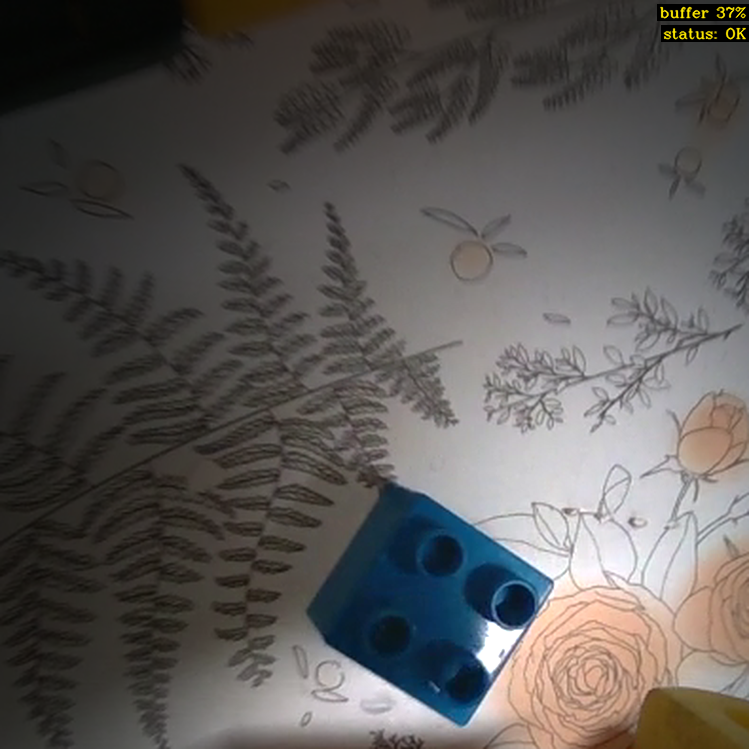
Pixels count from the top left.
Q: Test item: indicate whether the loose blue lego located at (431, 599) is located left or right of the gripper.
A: right
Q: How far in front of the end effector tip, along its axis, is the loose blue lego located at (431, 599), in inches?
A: 1.4
